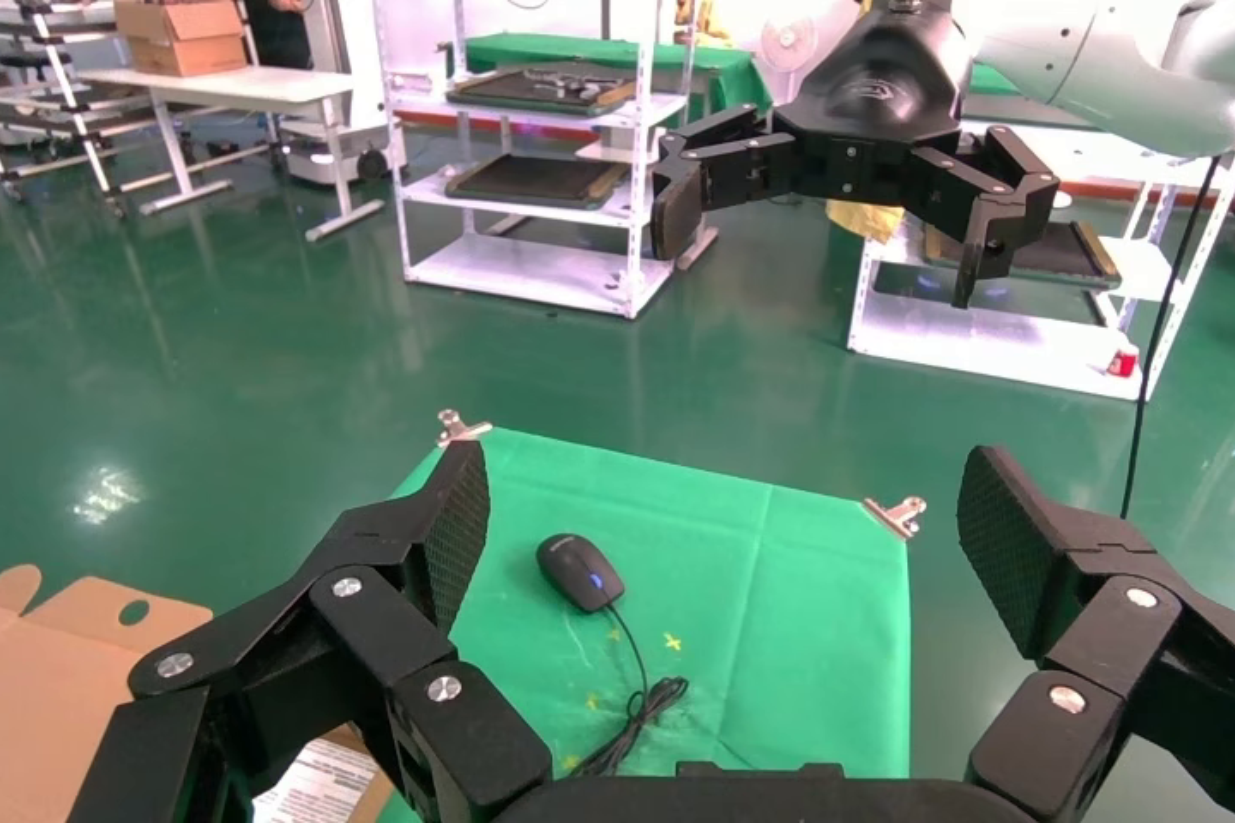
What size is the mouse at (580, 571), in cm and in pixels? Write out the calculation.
Actual span ≈ 9.2 cm
Edges: (547, 538), (611, 602)
Span in pixels = √((611 − 547)² + (602 − 538)²) = 91 px
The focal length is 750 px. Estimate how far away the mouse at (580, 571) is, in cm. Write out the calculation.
Distance = focal length × actual span / span in pixels = 750 × 9.2 / 91 = 75.8 cm
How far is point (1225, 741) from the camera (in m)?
0.097
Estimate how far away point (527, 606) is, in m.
0.736
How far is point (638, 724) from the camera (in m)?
0.622
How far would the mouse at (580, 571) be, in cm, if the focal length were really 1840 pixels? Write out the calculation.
Distance = focal length × actual span / span in pixels = 1840 × 9.2 / 91 = 186.0 cm
